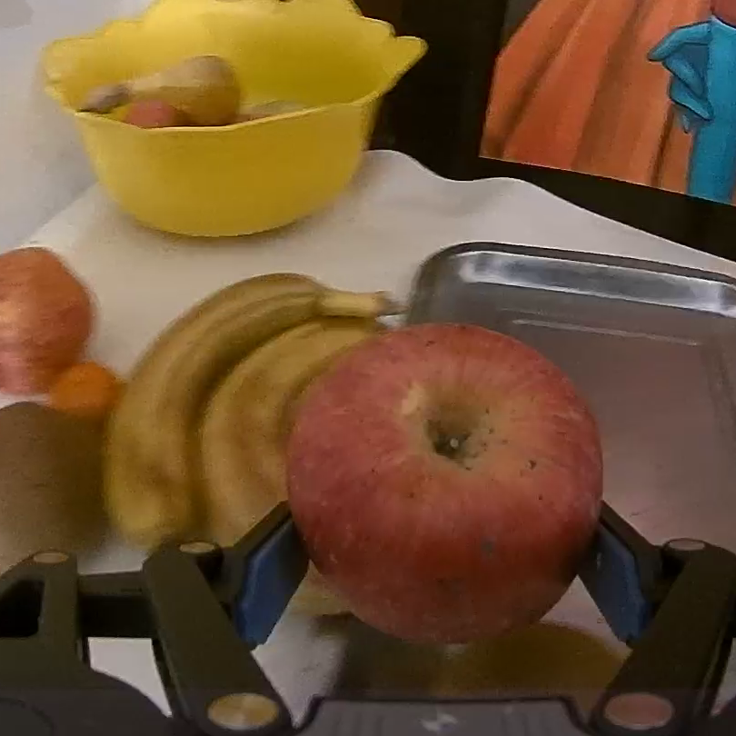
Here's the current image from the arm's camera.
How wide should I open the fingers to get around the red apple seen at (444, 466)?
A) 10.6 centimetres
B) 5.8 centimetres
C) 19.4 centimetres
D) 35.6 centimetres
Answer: B
